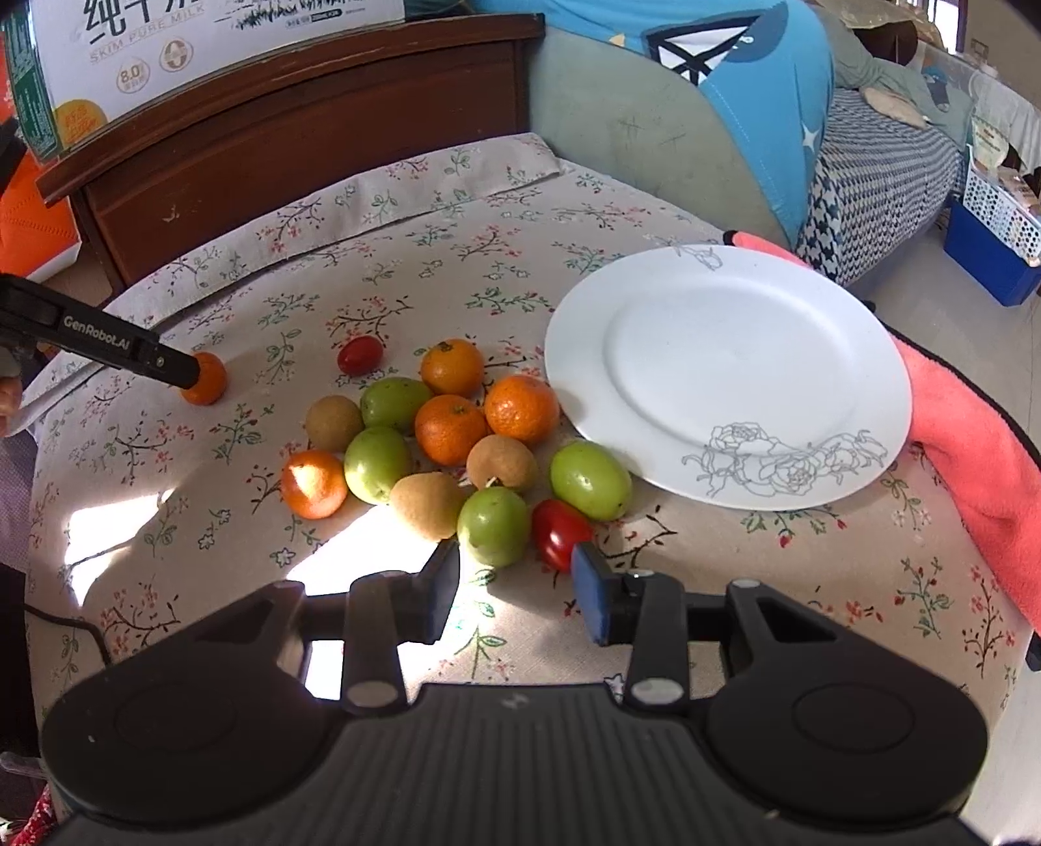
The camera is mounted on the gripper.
distance camera to the grey flower drawing	183 mm
the round green fruit real width	26 mm
the glossy red cherry tomato depth estimate	174 mm
straight-line distance the round green fruit at [492, 524] to the grey flower drawing at [790, 473]	128 mm
